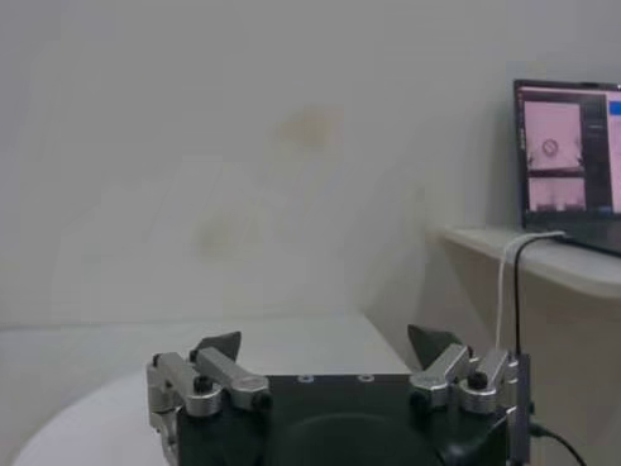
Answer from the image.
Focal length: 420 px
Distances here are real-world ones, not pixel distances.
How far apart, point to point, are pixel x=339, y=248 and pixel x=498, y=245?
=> 25.8 cm
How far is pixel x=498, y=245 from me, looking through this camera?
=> 60.5 cm
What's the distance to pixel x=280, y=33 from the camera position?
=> 67.0 cm
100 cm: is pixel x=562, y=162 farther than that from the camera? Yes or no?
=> No
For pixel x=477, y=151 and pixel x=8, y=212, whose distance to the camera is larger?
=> Pixel x=477, y=151
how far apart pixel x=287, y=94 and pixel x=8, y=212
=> 47.5 cm
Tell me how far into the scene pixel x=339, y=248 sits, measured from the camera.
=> 73.5 cm
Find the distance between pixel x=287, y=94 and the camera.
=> 68.5 cm
